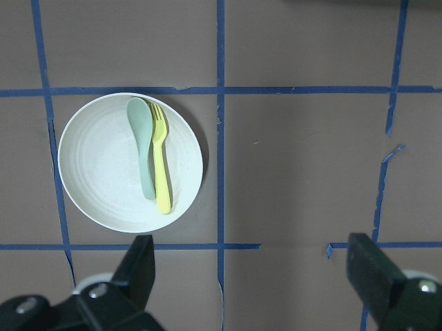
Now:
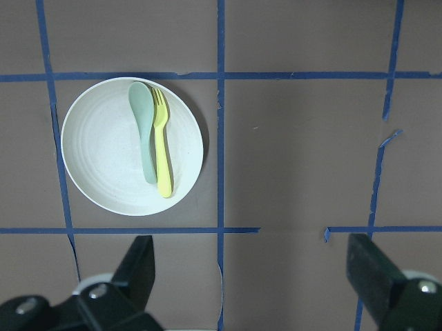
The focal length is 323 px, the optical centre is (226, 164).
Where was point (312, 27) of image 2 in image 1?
[313, 41]
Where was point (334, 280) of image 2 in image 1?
[337, 297]
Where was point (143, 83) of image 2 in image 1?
[142, 98]
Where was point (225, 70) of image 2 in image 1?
[225, 85]
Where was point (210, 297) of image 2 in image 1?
[210, 315]
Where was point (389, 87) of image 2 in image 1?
[392, 102]
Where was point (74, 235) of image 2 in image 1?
[72, 252]
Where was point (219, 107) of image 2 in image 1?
[219, 122]
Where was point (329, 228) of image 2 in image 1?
[331, 244]
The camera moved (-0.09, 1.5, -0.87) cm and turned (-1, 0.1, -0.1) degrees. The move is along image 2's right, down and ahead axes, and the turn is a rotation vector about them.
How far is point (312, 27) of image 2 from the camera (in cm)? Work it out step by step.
In image 1: (313, 41)
Lens distortion: small
With the camera's turn undone = (313, 41) rotated by (1, -0.1, 0.1) degrees = (313, 35)
Shift in y = 35 - 27 = 8 px, too small to triangulate
Depth: about 43.4 cm
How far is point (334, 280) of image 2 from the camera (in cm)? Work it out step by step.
In image 1: (337, 297)
Lens distortion: small
With the camera's turn undone = (337, 297) rotated by (1, -0.1, 0.1) degrees = (335, 291)
Shift in y = 291 - 280 = 11 px
Pixels from centre = 291 - 164 = 127 px
Depth = (focal length * move down - pixels from centre * move ahead) / shift = (323 * 1.5 - 127 * (-0.87)) / 11 = (484.5 - (-110.49)) / 11 = 594.99 / 11 = 54.1 cm
